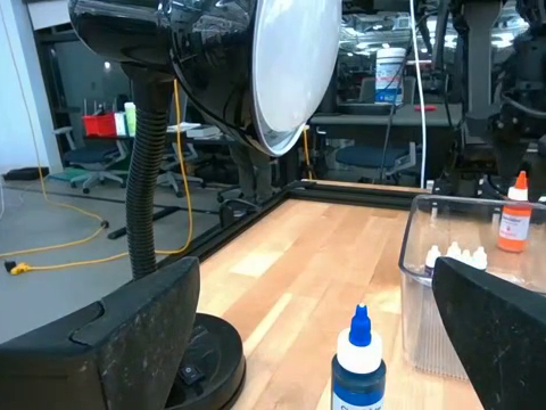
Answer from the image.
The spot at column 512, row 257 appears at a camera distance of 45.4 cm.
The segment joining the spot at column 512, row 257 and the spot at column 32, row 114 has a length of 395.7 cm.
The z-distance from the camera to the spot at column 297, row 286 is 46.9 cm.
Along the camera's viewing axis, the spot at column 173, row 175 is 285.5 cm out.
Seen from the camera, the spot at column 307, row 303 lies at a depth of 43.1 cm.
From the viewpoint of this photo, the spot at column 173, row 226 is 216.2 cm away.
Measured in 3D, the distance from the spot at column 307, row 303 to the spot at column 173, row 175 is 257.5 cm.
